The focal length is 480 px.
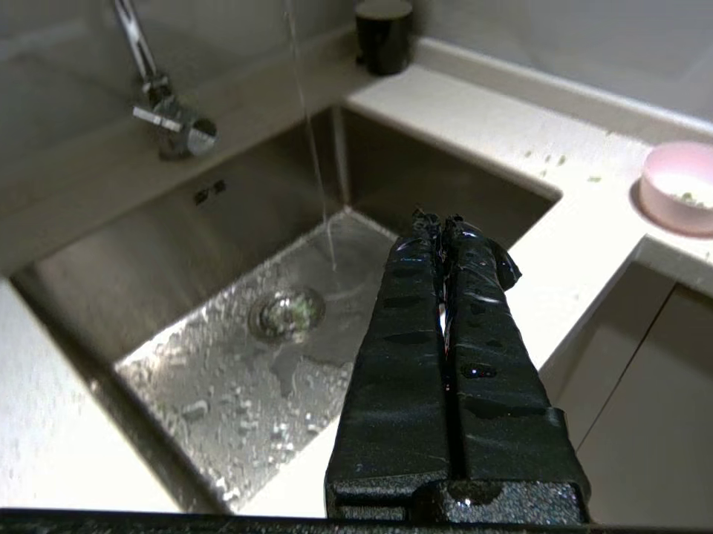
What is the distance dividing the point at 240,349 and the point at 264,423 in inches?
4.95

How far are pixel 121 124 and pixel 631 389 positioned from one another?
0.802 meters

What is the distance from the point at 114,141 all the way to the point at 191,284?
0.220 meters

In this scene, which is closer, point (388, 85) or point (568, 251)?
point (568, 251)

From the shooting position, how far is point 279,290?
787mm

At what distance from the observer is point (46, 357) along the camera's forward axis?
1.519 ft

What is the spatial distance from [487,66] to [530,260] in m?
0.392

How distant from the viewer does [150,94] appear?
60.6 centimetres

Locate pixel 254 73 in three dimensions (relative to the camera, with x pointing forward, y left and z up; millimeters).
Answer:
(770, 157, 301)

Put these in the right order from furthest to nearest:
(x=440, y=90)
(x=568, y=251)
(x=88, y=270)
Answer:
1. (x=440, y=90)
2. (x=88, y=270)
3. (x=568, y=251)

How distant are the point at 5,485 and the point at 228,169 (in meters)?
0.447

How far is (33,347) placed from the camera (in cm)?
47.3

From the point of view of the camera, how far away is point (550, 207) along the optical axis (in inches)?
23.34

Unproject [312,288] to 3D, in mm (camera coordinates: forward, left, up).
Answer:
(786, 69, -36)

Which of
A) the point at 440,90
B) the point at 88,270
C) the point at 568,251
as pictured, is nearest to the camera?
the point at 568,251

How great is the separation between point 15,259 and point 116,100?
0.237m

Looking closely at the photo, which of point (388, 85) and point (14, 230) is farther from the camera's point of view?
point (388, 85)

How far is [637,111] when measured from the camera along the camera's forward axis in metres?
0.613

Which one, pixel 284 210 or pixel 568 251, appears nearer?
pixel 568 251

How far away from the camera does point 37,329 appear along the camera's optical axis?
490 mm

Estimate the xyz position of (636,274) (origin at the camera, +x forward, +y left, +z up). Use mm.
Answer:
(549, -332, -9)

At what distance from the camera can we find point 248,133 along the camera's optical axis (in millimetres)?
728

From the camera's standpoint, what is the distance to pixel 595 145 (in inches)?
24.83
